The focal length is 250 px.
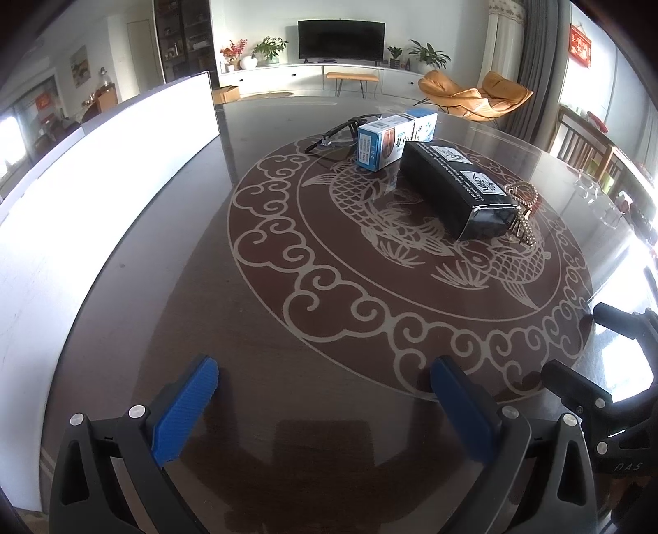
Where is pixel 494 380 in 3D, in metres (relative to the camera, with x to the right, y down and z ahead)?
(0.092, 0.051, 0.106)

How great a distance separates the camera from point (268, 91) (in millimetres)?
2172

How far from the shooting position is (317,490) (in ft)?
0.267

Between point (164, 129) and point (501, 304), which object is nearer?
point (501, 304)

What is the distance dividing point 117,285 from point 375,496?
207 millimetres

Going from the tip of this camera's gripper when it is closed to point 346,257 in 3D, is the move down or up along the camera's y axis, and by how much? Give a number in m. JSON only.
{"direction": "up", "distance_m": 0.052}

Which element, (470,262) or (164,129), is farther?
(164,129)

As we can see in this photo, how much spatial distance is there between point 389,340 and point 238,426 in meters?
0.084

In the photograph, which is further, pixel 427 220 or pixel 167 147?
pixel 167 147

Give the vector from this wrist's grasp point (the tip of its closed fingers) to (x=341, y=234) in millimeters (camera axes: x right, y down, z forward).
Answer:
(12, -68, 35)

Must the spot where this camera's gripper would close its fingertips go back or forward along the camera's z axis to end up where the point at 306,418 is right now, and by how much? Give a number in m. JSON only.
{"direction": "back", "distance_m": 0.029}

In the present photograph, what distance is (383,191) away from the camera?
196mm

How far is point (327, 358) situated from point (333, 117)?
348 millimetres

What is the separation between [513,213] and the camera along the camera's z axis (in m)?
0.146

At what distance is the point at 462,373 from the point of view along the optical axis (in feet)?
0.291

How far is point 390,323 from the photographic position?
12.8cm

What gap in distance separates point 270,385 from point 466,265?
0.141m

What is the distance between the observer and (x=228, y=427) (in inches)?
3.81

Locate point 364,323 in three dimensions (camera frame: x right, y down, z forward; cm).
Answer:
(2.1, 1.9, 12.8)

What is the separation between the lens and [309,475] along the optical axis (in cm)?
8.6

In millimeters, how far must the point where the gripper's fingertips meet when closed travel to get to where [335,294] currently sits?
31

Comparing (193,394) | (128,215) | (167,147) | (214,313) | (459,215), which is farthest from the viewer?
(167,147)

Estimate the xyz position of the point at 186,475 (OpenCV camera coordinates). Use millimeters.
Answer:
(-64, 89, 80)

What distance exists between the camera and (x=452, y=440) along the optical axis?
3.58 inches

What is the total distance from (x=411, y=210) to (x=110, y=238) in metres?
0.251

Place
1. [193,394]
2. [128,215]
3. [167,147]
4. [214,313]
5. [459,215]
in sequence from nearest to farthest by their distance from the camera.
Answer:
[193,394] → [214,313] → [459,215] → [128,215] → [167,147]

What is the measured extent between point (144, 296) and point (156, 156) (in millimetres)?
154
